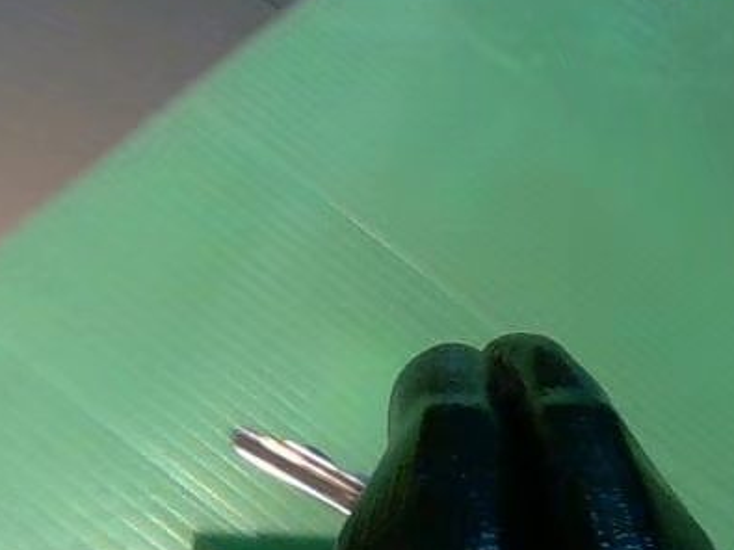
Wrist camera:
1. Point to the slim silver metal key, then give the depth in centimeters.
(296,465), 13 cm
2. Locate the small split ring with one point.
This photo doesn't show any small split ring.
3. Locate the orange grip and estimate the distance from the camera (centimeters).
I don't see any orange grip in this image.
